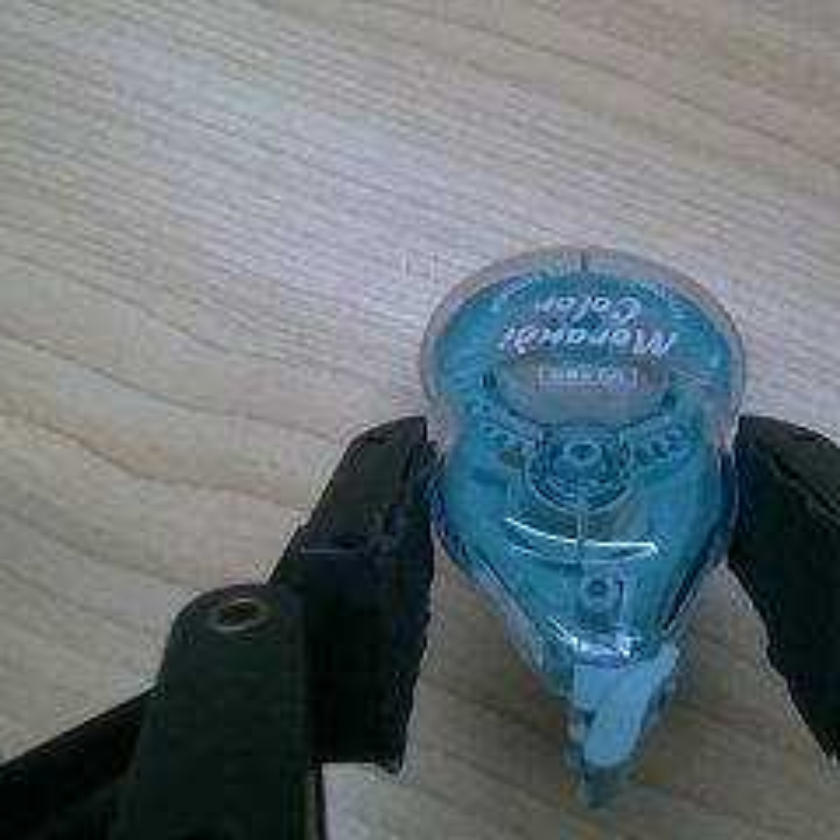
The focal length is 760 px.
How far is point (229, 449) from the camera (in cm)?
13.6
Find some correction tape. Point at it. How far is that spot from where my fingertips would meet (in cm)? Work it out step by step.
Where the fingertips would meet: pixel (576, 478), depth ≈ 11.2 cm
Correction tape: pixel (582, 358), depth ≈ 9.2 cm
Forward = object depth − fingertip depth = 9.2 − 11.2 = -2.0 cm
Right of the fingertips ≈ -0.1 cm
Down from the fingertips ≈ -1.6 cm
Straight-line distance = √(forward² + right² + down²) = √((-2.0)² + (-0.1)² + (-1.6)²) = 2.6 cm
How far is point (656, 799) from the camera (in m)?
0.12
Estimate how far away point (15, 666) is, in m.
0.12
